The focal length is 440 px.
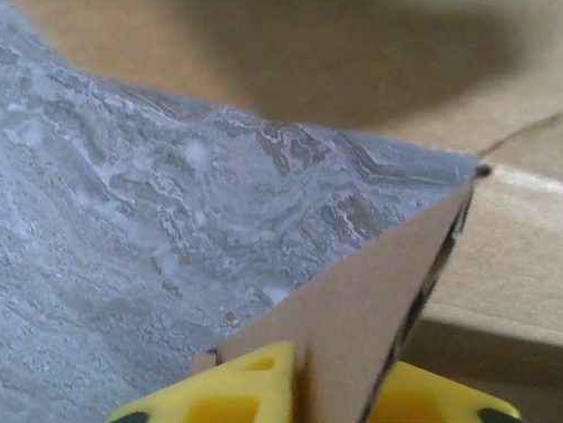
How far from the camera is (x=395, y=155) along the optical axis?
340mm

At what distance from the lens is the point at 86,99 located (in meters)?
0.273

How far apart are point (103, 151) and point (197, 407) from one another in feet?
0.713

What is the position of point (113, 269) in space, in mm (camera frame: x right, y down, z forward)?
(-83, 29, 222)

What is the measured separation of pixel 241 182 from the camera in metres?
0.277

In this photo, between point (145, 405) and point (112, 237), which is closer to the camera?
point (145, 405)

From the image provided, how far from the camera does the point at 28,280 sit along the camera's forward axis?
0.207 metres

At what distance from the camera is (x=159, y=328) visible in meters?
0.214

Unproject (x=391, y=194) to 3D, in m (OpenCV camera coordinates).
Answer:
(0.081, -0.012, 0.316)

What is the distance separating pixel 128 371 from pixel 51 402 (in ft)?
0.101

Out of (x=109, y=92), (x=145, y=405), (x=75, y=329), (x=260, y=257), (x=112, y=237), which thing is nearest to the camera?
(x=145, y=405)

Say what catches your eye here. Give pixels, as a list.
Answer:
- paper box (377,303)

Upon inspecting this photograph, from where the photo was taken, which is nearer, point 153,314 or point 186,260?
point 153,314

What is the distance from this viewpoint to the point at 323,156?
313 millimetres

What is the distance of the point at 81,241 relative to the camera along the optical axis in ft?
0.737

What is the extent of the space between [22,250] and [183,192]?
0.280 ft

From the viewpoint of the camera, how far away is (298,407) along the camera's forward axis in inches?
2.95

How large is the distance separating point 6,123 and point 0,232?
69 mm
